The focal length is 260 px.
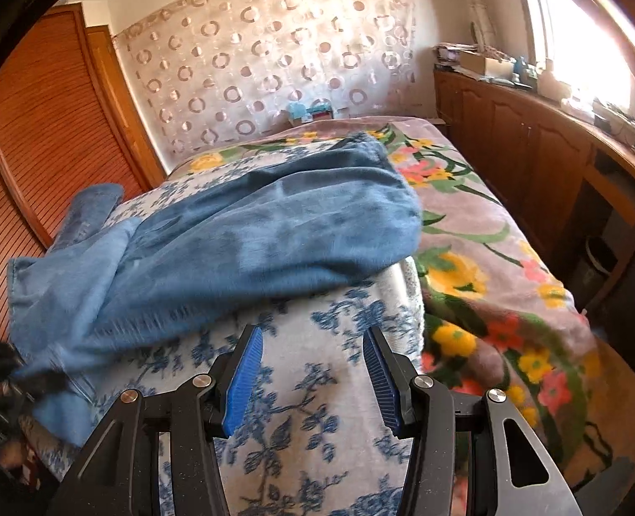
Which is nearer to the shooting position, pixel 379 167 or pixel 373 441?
pixel 373 441

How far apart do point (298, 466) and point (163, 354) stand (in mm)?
129

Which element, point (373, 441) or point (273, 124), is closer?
point (373, 441)

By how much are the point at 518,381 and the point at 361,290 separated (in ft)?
1.162

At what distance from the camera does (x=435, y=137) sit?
105.8 centimetres

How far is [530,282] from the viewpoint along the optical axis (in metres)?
0.406

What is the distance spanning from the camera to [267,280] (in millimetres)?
170

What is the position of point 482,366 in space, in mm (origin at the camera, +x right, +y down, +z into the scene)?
(262, 168, 331)

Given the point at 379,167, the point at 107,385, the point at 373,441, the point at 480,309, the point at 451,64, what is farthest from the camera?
the point at 451,64

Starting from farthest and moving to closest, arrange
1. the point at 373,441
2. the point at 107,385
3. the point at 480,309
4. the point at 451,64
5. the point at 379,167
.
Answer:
1. the point at 451,64
2. the point at 480,309
3. the point at 379,167
4. the point at 107,385
5. the point at 373,441

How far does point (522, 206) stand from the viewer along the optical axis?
0.961m

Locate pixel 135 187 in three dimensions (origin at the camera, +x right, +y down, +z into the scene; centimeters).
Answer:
(-102.5, -40.6, 120.2)

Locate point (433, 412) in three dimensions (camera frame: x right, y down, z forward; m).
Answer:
(0.033, 0.043, 0.060)

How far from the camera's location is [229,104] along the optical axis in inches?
67.71

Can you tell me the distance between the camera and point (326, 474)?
0.322 feet

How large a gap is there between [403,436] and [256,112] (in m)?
2.127

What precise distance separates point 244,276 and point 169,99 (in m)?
2.280

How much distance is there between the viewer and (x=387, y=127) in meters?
1.225

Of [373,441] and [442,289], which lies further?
[442,289]

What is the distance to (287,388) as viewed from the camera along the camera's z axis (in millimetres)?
135

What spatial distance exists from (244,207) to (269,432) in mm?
177

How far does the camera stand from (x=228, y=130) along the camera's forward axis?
1843 mm

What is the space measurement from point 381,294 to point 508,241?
537 millimetres
